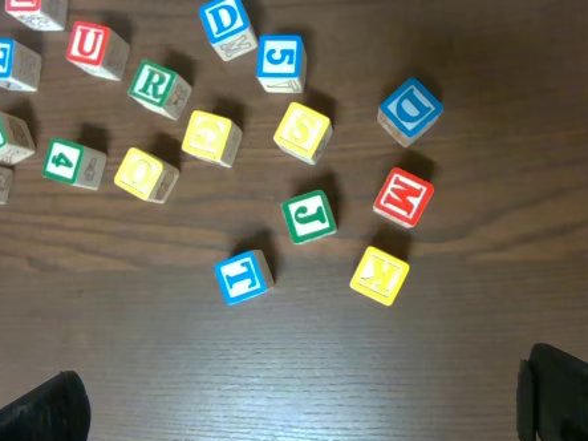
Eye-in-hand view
Horizontally, the green-R wooden cube at (309, 217) is offset from the gripper to the right.
Along the gripper's own axes, the blue-lettered cube at (412, 108) is offset from the fingertips by 77mm to the right, 31mm up and 219mm forward.
Counting only the direction the gripper points, the green-R wooden cube at (309, 217) is ahead of the jaw tips by 197mm.
